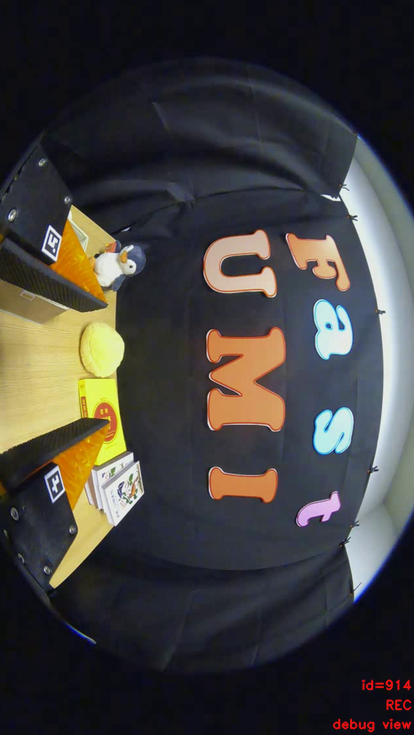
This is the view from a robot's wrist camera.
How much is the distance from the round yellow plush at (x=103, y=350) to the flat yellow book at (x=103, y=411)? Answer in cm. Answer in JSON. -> {"estimate_cm": 21.0}
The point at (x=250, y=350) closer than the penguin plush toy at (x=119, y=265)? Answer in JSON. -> {"estimate": false}
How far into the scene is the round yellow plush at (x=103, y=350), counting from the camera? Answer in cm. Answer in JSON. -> {"estimate_cm": 53.5}
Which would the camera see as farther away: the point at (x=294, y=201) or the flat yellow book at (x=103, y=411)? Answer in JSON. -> {"estimate": "point at (x=294, y=201)"}
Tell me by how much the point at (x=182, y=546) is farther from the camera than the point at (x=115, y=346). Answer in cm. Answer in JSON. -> {"estimate_cm": 19.3}
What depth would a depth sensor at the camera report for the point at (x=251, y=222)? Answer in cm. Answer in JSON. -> {"estimate_cm": 76.9}
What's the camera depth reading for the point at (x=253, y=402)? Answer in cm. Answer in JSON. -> {"estimate_cm": 73.5}
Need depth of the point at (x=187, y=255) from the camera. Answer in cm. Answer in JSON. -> {"estimate_cm": 80.1}
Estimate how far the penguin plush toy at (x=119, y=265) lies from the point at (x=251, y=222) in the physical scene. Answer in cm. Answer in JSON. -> {"estimate_cm": 66.4}
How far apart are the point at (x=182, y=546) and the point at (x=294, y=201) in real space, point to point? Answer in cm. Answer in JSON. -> {"estimate_cm": 183.0}
